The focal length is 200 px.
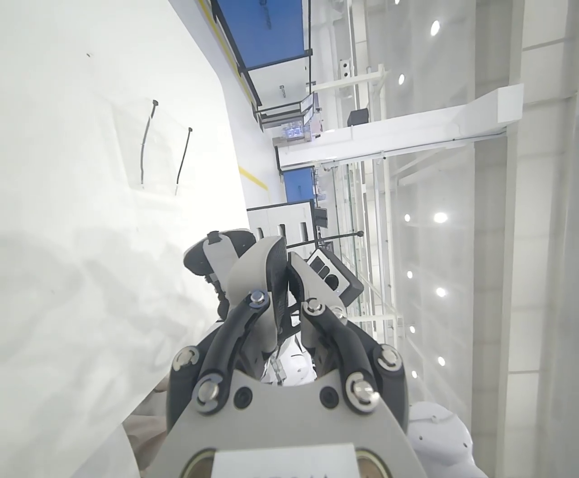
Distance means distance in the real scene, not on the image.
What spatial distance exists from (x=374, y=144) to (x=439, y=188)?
1.52m

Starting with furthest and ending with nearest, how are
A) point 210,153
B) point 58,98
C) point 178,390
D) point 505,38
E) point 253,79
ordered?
1. point 505,38
2. point 253,79
3. point 210,153
4. point 58,98
5. point 178,390

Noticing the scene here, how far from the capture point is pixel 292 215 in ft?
3.50

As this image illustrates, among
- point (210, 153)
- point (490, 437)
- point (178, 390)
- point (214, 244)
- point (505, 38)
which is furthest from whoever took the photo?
point (490, 437)

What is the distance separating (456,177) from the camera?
3.20m

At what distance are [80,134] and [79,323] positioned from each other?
167mm

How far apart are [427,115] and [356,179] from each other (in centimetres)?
158.4

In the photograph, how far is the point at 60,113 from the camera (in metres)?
0.17

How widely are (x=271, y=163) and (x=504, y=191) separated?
3.34 meters

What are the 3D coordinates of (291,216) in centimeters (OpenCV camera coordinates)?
(3.4, -15.1, 106.7)

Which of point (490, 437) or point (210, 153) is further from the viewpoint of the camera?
point (490, 437)

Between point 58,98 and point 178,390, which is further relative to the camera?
point 58,98

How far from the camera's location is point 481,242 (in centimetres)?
316.9

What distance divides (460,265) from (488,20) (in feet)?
10.98

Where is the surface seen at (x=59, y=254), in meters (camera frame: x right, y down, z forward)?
(-0.180, 0.008, 0.161)

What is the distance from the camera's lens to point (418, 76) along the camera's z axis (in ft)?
10.73

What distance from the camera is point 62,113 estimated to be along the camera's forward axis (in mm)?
172

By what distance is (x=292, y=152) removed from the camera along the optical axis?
2988 millimetres

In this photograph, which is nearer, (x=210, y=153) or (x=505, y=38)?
(x=210, y=153)

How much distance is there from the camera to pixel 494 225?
3.03 meters

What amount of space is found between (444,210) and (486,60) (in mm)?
2003

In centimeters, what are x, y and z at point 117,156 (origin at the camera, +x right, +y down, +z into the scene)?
(-18.2, -9.6, 22.0)

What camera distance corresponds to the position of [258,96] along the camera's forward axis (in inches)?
84.99
